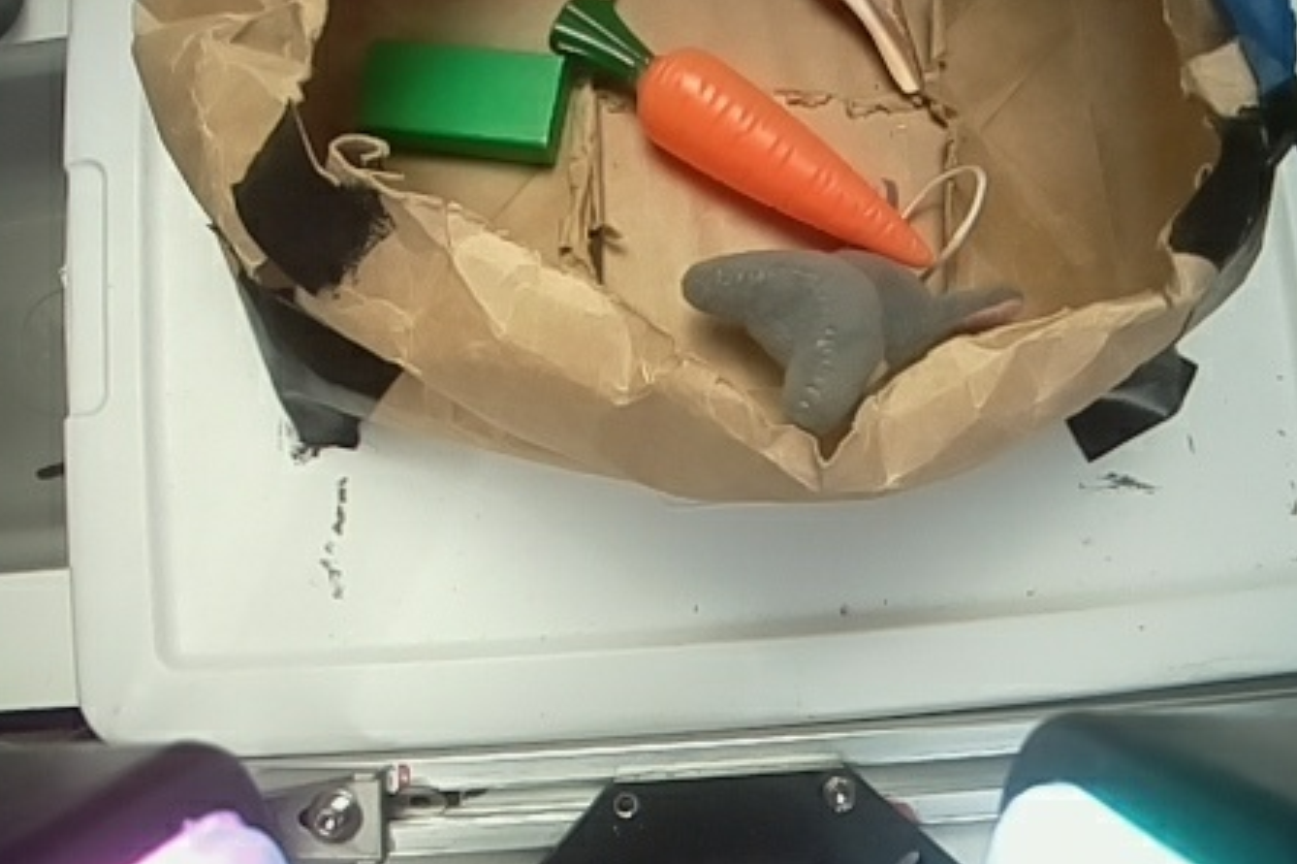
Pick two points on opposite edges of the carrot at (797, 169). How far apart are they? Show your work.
Physical span ≈ 12.8 cm
Edge pixels: (559, 21), (931, 253)
Span in pixels = sqrt((931 - 559)^2 + (253 - 21)^2) = 438 px
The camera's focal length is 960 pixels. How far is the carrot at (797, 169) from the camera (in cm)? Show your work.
Depth = focal length * physical span / span in pixels = 960 * 12.8 / 438 = 28.1 cm
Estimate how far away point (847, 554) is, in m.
0.283
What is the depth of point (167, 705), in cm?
28.6
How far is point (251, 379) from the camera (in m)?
0.295
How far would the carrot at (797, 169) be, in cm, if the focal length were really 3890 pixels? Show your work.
Depth = focal length * physical span / span in pixels = 3890 * 12.8 / 438 = 113.7 cm
